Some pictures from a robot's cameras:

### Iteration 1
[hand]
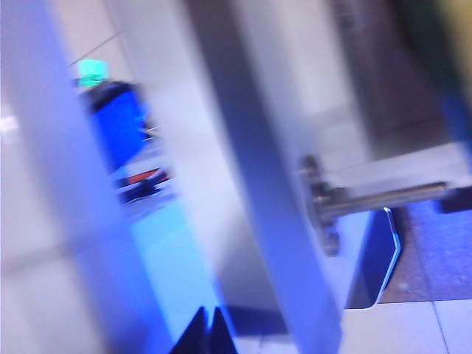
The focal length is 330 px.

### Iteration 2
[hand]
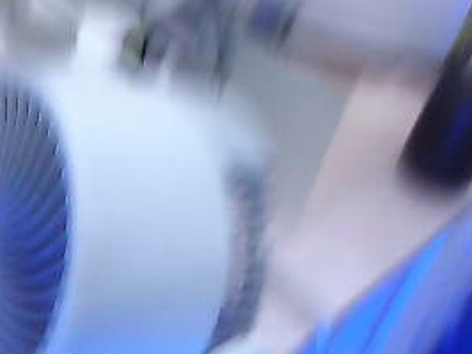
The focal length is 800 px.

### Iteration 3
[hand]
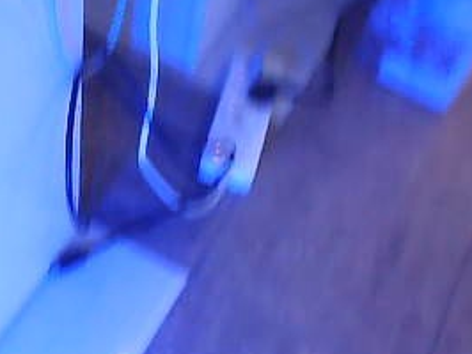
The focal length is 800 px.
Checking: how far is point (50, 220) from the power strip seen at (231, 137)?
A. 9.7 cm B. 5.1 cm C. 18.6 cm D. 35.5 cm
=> D
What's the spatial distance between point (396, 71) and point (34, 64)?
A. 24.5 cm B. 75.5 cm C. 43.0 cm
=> B
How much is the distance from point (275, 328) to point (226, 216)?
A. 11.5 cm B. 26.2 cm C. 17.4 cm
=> C
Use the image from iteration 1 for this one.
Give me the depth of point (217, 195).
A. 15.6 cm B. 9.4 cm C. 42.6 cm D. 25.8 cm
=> B
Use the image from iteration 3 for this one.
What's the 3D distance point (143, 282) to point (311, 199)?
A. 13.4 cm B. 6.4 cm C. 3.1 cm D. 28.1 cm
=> D
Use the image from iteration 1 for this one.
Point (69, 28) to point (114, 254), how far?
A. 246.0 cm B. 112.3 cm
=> B
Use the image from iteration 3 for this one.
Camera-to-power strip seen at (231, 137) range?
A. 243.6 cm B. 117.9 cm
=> B
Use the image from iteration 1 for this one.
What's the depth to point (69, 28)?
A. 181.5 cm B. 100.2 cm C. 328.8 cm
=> B
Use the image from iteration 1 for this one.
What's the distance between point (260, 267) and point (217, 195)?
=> 2.4 cm
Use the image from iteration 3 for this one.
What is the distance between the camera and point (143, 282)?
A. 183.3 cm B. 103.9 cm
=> B
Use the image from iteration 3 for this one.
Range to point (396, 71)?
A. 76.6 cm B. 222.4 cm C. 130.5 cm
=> C
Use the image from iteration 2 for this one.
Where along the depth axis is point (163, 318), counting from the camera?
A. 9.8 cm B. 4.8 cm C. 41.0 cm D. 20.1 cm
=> C
